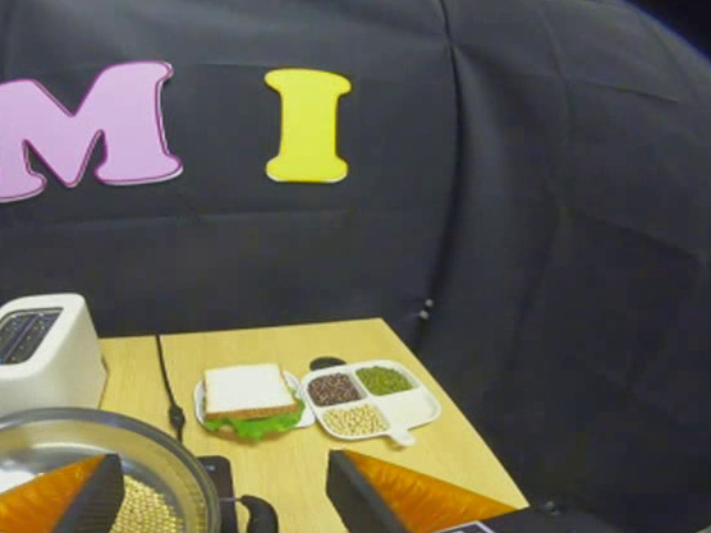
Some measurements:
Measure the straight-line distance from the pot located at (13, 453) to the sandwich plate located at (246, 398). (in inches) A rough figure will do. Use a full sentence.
distance from the pot located at (13, 453) to the sandwich plate located at (246, 398) is roughly 10 inches
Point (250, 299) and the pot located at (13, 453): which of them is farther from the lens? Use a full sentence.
Of point (250, 299) and the pot located at (13, 453), the one farther from the camera is point (250, 299).
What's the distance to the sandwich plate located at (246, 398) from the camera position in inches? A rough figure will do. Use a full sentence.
The distance between the camera and the sandwich plate located at (246, 398) comes out to 15 inches.
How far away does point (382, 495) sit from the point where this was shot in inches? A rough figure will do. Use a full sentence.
Seen from the camera, point (382, 495) lies at a depth of 4 inches.
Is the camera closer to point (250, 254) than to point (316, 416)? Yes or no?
no
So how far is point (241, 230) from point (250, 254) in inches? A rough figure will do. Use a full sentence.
The actual distance between point (241, 230) and point (250, 254) is close to 2 inches.
